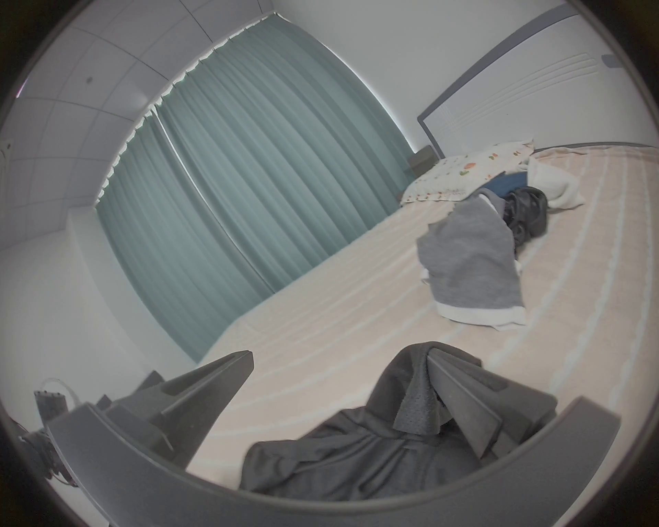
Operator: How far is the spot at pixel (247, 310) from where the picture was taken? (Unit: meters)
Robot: Looks like 1.614 m.
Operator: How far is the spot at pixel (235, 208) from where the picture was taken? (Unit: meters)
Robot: Looks like 1.365 m.
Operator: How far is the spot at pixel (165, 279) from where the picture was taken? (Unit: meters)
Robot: Looks like 1.527 m.
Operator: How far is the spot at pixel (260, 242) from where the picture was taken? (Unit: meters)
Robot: Looks like 1.452 m.
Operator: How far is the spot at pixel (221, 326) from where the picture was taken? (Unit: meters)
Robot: Looks like 1.692 m.
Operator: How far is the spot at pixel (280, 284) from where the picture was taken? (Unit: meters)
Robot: Looks like 1.559 m.
